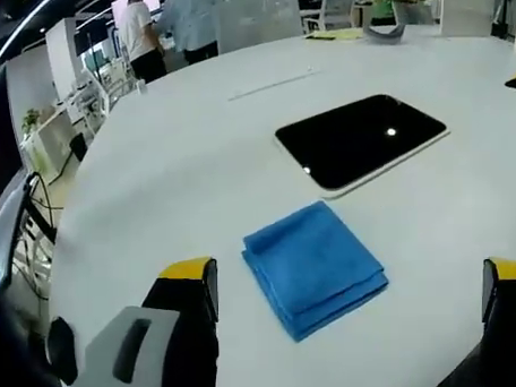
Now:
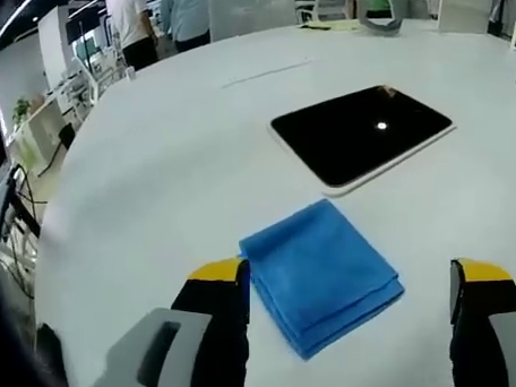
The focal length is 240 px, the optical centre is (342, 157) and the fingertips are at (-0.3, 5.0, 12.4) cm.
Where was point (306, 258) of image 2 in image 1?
[301, 253]
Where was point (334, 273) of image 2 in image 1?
[325, 266]
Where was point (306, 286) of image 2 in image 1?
[300, 277]
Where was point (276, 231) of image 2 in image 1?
[275, 229]
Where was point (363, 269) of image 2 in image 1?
[351, 263]
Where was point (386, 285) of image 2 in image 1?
[371, 277]
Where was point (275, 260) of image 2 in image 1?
[274, 255]
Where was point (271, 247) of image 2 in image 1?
[269, 243]
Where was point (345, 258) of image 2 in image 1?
[335, 253]
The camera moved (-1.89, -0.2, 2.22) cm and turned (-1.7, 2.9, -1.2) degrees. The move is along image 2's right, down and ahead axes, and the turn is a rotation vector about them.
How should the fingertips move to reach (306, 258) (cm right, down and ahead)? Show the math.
Match in image 1: (301, 253)
Lens distortion: small
Corrected for the turn = (301, 253) rotated by (1.7, -2.9, 1.2) degrees = (287, 245)
Parallax in x = 287 - 306 = -19 px
Pixels from centre = 287 - 342 = -55 px
Depth = (focal length * move right - pixels from centre * move ahead) / parallax = (240 * (-1.89) - (-55) * 2.22) / (-19) = (-453.6 - (-122.1)) / (-19) = -331.5 / (-19) = 17.4 cm
Right of the camera ≈ -2.9 cm
Down from the camera ≈ 7.9 cm
From the fingertips = (right, down, depth) - fingertips = (-2.9, 7.9, 17.4) - (-0.3, 5.0, 12.4) = (-2.6, 2.9, 5.0) cm
Is that point where the fingertips would close? no
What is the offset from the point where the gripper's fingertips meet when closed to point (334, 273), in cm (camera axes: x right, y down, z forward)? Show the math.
Match in image 1: (325, 266)
Lens distortion: small
Corrected for the turn = (325, 266) rotated by (1.7, -2.9, 1.2) degrees = (311, 258)
Parallax in x = 311 - 334 = -23 px
Pixels from centre = 311 - 342 = -31 px
Depth = (focal length * move right - pixels from centre * move ahead) / parallax = (240 * (-1.89) - (-31) * 2.22) / (-23) = (-453.6 - (-68.82)) / (-23) = -384.78 / (-23) = 16.7 cm
Right of the camera ≈ -0.6 cm
Down from the camera ≈ 8.8 cm
From the fingertips = (right, down, depth) - fingertips = (-0.6, 8.8, 16.7) - (-0.3, 5.0, 12.4) = (-0.3, 3.8, 4.3) cm
Is that point where the fingertips would close? no
